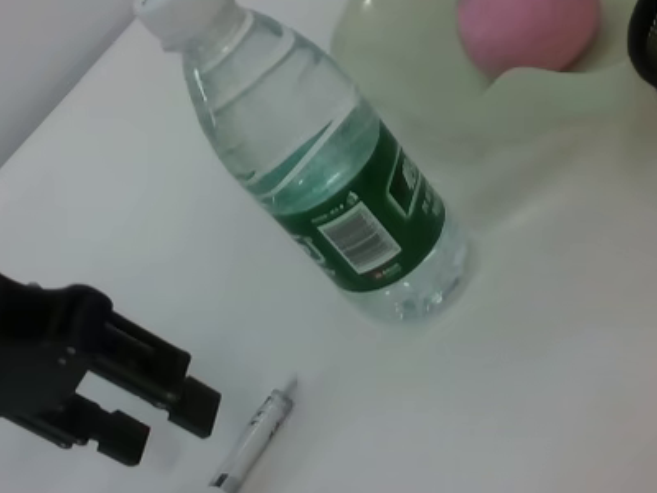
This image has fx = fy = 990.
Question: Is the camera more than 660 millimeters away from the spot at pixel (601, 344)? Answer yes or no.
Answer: no

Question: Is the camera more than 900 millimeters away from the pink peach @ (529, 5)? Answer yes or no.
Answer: no

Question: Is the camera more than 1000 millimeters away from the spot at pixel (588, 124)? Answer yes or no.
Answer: no

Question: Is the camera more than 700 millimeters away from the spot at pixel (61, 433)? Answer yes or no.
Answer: no

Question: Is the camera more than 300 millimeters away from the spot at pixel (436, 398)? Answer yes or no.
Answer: yes

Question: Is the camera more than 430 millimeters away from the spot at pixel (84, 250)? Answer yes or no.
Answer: yes

